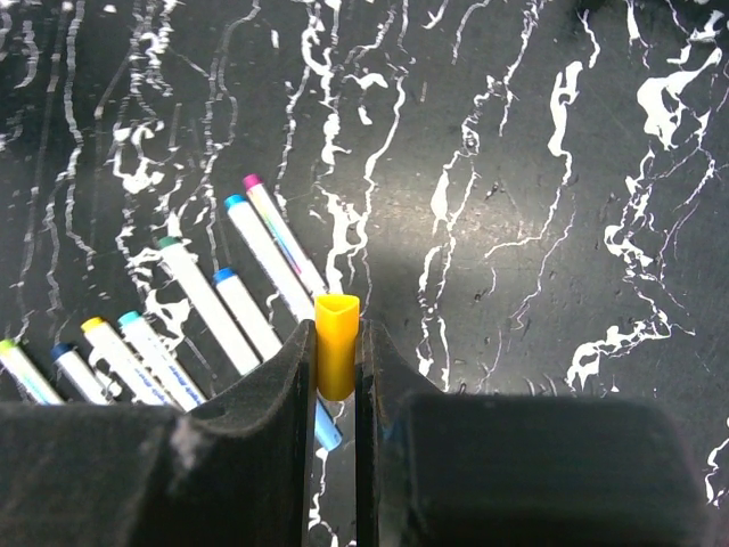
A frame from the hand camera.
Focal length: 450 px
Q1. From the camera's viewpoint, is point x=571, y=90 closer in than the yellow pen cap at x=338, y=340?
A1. no

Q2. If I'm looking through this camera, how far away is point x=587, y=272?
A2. 25.2 centimeters

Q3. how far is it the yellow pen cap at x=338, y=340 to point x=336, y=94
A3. 18.0 centimeters

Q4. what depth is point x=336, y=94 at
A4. 25.7 centimeters

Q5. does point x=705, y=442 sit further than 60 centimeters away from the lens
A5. no

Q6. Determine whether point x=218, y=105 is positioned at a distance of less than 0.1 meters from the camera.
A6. no

